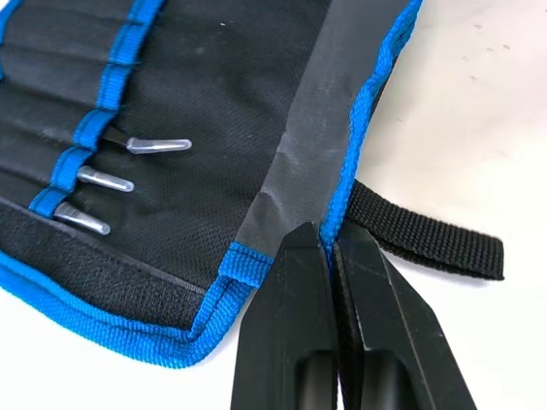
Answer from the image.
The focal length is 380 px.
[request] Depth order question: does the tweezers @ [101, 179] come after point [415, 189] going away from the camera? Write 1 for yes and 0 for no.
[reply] 1
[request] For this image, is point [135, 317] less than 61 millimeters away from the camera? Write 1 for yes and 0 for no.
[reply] 0
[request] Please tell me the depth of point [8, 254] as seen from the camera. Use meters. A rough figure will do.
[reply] I'd estimate 0.15 meters.
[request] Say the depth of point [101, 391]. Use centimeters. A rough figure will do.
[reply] Close to 11 centimeters.
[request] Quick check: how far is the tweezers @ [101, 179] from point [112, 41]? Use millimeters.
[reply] Somewhere around 63 millimeters.
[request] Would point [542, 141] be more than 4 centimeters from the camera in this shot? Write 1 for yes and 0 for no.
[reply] 1
